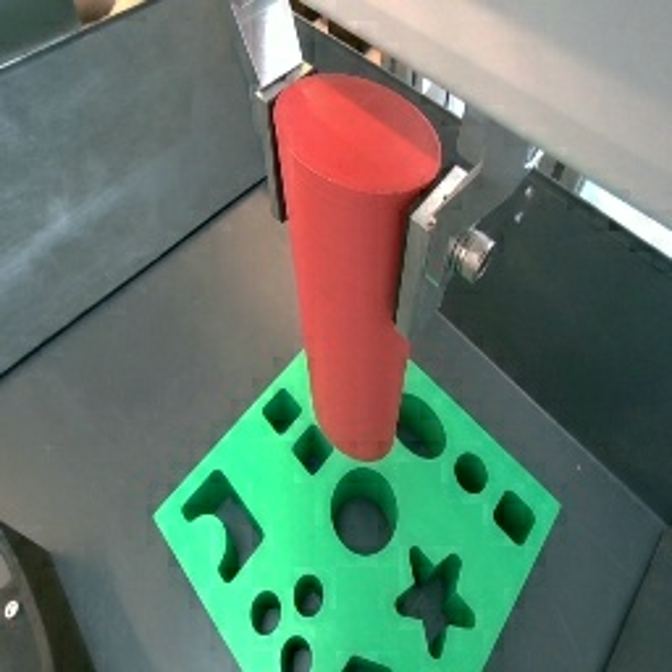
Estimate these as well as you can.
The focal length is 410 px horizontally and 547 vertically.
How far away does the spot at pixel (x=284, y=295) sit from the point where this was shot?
Approx. 19 inches.
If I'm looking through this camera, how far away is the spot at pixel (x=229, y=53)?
Approx. 22 inches.
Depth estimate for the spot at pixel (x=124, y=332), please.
Approx. 18 inches.
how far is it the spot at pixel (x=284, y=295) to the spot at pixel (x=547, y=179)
Approx. 11 inches.
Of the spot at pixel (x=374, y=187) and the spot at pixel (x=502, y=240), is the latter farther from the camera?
Yes.
